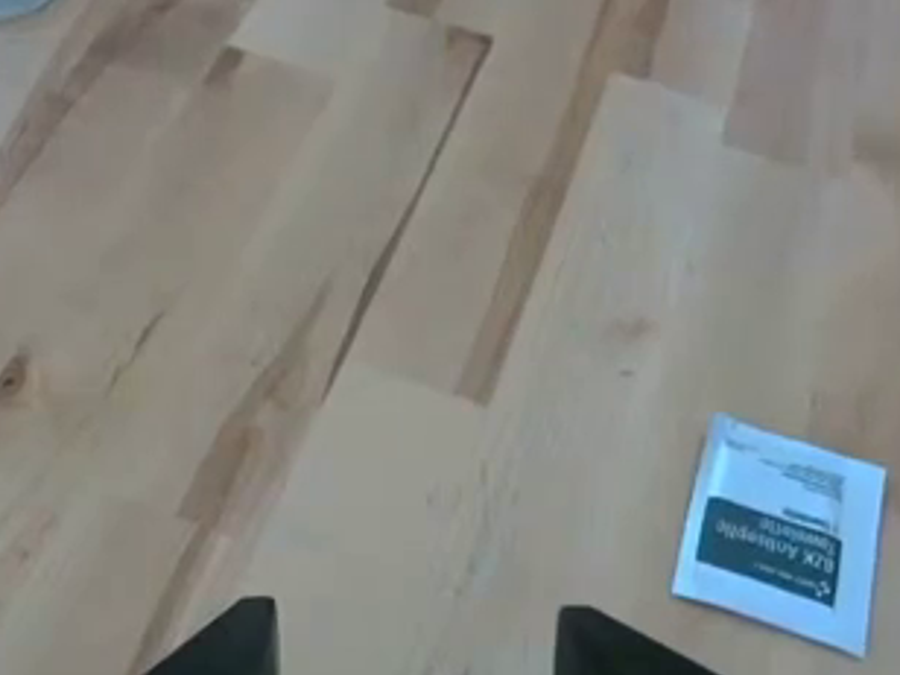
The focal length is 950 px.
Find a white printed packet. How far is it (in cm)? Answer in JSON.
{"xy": [778, 559], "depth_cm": 24.7}
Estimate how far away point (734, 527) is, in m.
0.251
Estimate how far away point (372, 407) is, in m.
0.265
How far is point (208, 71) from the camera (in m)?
0.328
